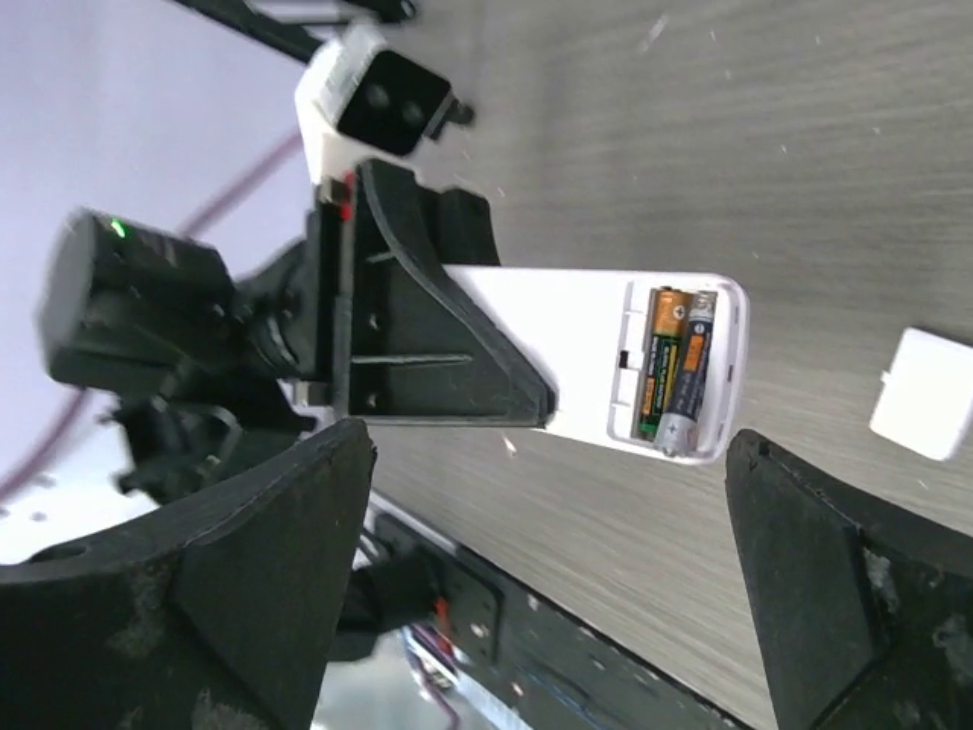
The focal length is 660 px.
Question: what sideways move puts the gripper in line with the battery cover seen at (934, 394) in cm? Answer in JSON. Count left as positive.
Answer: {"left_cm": -16.1}

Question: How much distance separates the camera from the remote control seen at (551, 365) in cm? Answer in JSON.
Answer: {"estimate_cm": 21.3}

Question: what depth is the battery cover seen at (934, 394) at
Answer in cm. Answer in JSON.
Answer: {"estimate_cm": 27.6}

